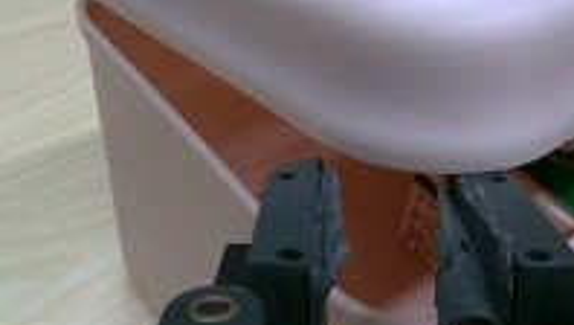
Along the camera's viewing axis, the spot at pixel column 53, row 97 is thirty-six centimetres out.
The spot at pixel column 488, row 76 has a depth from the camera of nine centimetres.
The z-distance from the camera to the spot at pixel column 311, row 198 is nine centimetres.
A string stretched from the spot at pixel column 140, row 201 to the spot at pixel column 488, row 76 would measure fifteen centimetres.
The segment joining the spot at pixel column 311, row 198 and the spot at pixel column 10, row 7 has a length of forty centimetres.
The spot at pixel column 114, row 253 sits twenty-eight centimetres from the camera.
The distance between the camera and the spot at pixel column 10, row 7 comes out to forty-three centimetres.
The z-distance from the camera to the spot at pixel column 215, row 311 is seven centimetres.
